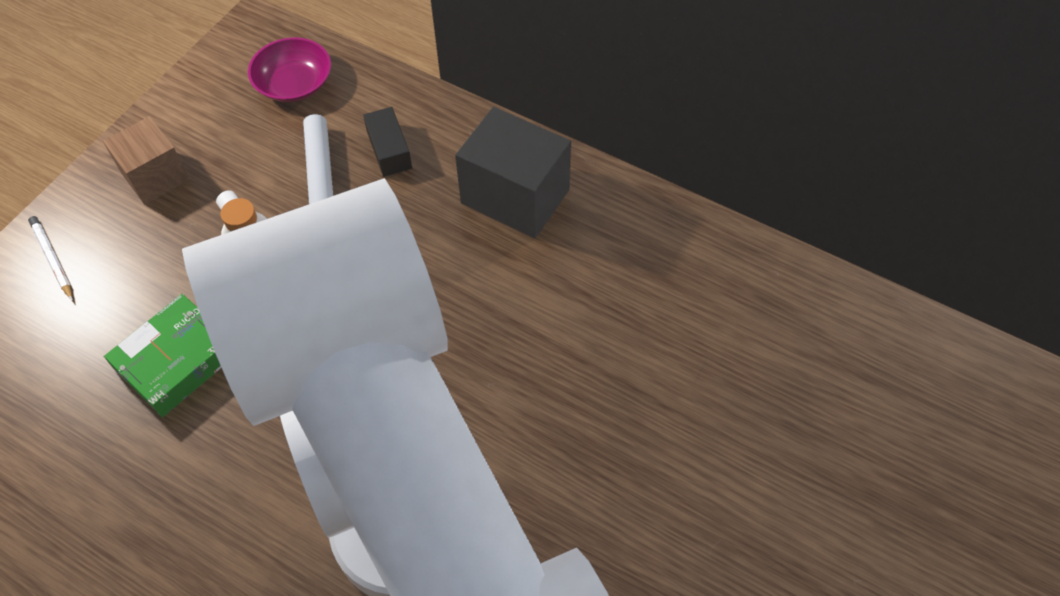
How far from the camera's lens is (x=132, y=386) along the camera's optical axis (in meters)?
0.917

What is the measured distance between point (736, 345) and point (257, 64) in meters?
0.609

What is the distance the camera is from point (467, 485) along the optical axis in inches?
18.39

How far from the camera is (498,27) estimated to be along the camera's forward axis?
62.59 inches

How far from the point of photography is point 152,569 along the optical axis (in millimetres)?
849

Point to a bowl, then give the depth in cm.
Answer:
[289,69], 113.4 cm

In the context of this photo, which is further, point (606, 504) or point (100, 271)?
point (100, 271)

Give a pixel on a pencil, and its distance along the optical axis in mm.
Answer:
[50,256], 1002 mm

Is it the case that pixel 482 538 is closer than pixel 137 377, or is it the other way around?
pixel 482 538

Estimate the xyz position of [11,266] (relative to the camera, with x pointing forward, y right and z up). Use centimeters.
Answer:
(100.7, -52.1, 3.2)

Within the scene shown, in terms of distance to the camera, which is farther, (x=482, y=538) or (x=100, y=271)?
(x=100, y=271)

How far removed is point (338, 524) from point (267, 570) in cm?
22.3

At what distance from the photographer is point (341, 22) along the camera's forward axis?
2.080 m

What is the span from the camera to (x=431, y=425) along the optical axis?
18.36 inches

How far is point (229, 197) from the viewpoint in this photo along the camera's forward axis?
1.022 meters

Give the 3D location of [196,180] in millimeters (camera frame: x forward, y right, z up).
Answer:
(1060, -352, 125)

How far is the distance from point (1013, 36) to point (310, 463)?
927 millimetres

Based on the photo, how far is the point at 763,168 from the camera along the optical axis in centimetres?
151.6

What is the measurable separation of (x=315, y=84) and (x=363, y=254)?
2.365 feet
